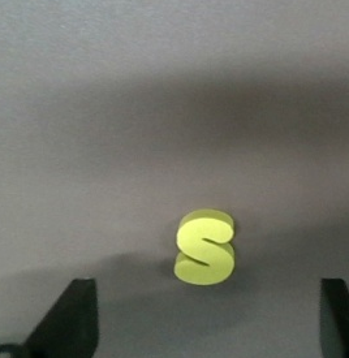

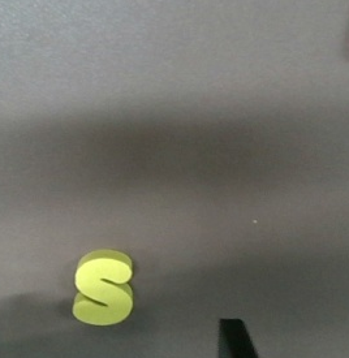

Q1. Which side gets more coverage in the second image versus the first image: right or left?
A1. Right.

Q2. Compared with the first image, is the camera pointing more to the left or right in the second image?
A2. Right.

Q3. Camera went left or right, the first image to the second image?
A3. Right.

